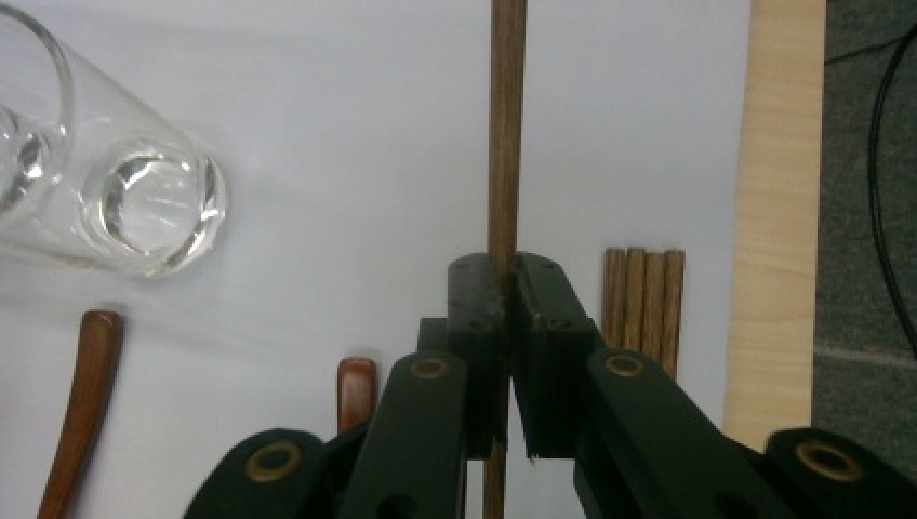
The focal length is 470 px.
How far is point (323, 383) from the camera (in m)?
0.191
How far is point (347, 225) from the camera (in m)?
0.201
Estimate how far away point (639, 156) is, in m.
0.195
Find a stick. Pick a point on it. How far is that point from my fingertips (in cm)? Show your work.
Where the fingertips would meet: at (495, 288), depth: about 11.2 cm
Stick: at (100, 329), depth: about 19.4 cm
Forward = object depth - fingertip depth = 19.4 - 11.2 = 8.2 cm
Right of the fingertips: about -15.8 cm
Down from the fingertips: about 2.2 cm
Total distance = sqrt(forward^2 + right^2 + down^2) = sqrt(8.2^2 + (-15.8)^2 + 2.2^2) = 17.9 cm
